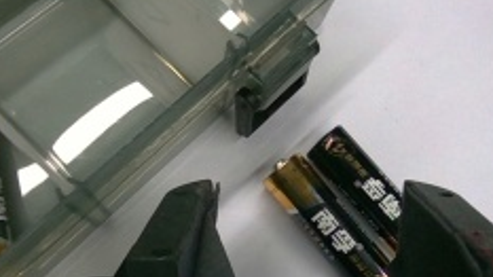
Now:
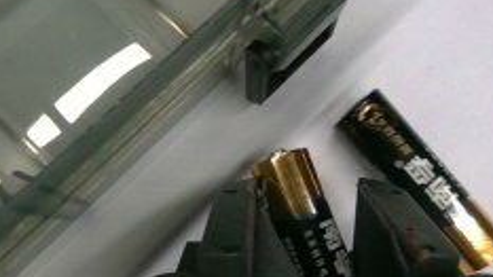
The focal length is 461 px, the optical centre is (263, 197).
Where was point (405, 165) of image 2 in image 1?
[362, 185]
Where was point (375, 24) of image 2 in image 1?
[340, 75]
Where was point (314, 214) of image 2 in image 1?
moved
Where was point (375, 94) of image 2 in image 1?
[338, 129]
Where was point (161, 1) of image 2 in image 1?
[170, 57]
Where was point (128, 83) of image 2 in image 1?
[142, 120]
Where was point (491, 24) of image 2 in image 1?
[435, 75]
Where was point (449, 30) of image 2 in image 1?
[400, 80]
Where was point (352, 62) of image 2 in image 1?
[321, 104]
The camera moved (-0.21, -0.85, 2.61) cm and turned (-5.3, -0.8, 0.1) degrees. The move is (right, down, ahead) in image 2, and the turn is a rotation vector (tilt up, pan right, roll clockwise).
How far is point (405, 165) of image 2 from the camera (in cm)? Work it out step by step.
Same point in image 1: (362, 185)
Lens distortion: small
Without the rotation = (362, 185) rotated by (5.3, 0.8, -0.1) degrees = (369, 142)
Parallax in x = 369 - 405 = -36 px
Pixels from centre = 369 - 263 = 106 px
Depth = (focal length * move right - pixels from centre * move ahead) / parallax = (461 * (-0.21) - 106 * 2.61) / (-36) = (-96.81 - 276.66) / (-36) = -373.47 / (-36) = 10.4 cm
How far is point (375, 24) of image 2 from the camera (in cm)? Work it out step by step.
Same point in image 1: (340, 75)
Lens distortion: small
Without the rotation = (340, 75) rotated by (5.3, 0.8, -0.1) degrees = (349, 28)
Parallax in x = 349 - 375 = -26 px
Pixels from centre = 349 - 263 = 86 px
Depth = (focal length * move right - pixels from centre * move ahead) / parallax = (461 * (-0.21) - 86 * 2.61) / (-26) = (-96.81 - 224.46) / (-26) = -321.27 / (-26) = 12.4 cm
